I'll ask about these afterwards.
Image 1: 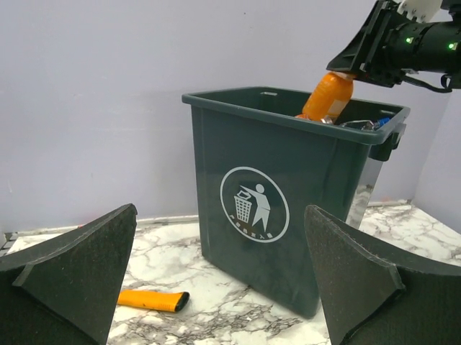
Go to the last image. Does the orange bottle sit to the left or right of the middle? right
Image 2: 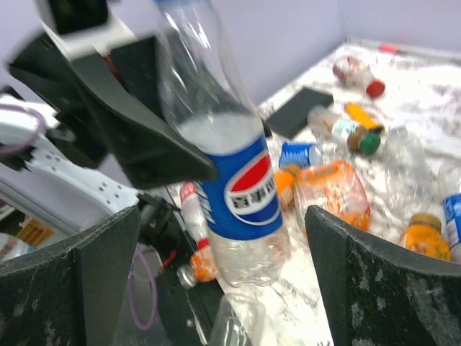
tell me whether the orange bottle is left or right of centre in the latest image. right
